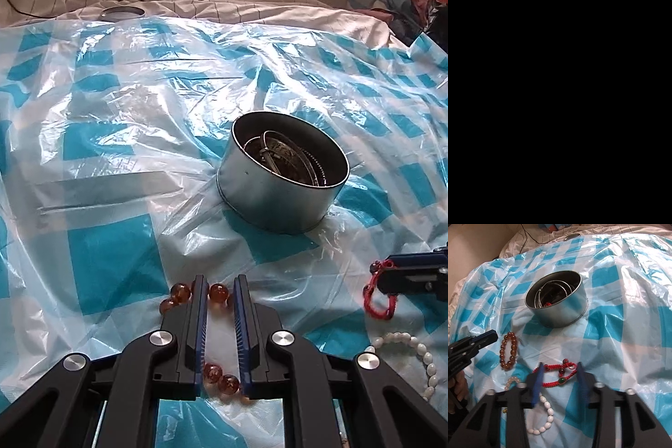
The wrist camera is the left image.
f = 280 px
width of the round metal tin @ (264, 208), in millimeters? It measures about 85 millimeters.
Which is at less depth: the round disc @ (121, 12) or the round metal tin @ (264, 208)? Should be the round metal tin.
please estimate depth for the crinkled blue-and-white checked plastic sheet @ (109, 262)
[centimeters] Looks like 16 centimeters.
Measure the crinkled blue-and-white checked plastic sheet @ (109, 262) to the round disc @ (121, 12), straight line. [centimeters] About 58 centimeters, straight-line.
